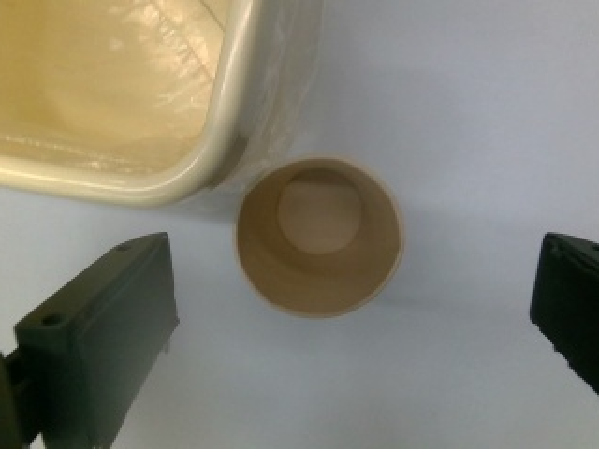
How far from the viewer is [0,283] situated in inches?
10.67

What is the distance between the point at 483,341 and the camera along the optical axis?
0.856 feet

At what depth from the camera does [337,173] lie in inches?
9.61

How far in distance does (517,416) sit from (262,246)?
212 mm

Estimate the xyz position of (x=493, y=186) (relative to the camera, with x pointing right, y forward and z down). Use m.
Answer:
(0.119, 0.244, -0.024)

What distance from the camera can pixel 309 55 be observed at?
23.8 cm

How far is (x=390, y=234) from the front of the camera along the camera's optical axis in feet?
0.617

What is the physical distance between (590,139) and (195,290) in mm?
262

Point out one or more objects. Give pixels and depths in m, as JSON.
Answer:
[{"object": "paper cup", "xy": [321, 232], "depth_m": 0.252}]

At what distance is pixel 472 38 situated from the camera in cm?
23.2

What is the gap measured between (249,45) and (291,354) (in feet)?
0.699

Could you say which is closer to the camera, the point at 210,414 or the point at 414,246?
the point at 414,246

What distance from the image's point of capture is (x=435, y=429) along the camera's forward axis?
273 mm

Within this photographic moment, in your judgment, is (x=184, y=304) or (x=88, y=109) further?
(x=184, y=304)

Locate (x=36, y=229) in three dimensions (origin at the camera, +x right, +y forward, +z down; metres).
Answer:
(-0.166, 0.263, 0.003)

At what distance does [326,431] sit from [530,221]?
0.634 feet

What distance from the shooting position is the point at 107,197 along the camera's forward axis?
0.378 ft
